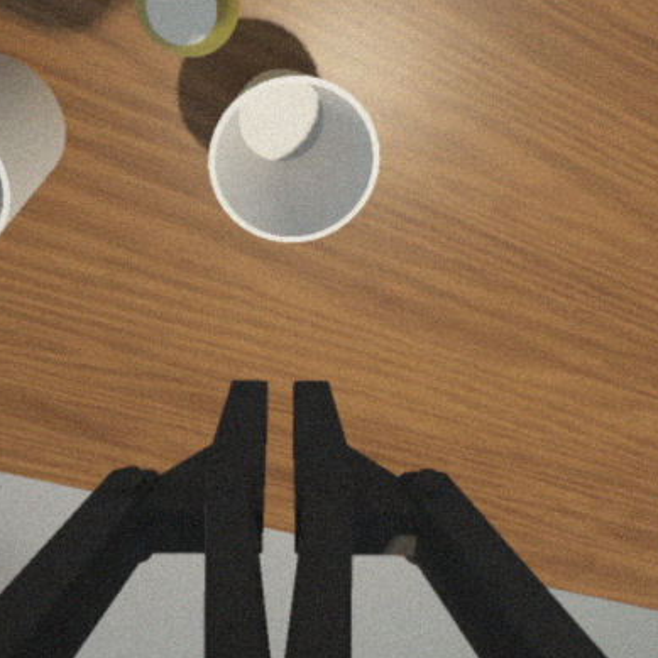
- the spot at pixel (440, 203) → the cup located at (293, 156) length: 12 cm
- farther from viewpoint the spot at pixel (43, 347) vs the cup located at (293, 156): The spot at pixel (43, 347)
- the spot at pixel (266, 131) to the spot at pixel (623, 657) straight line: 274 cm
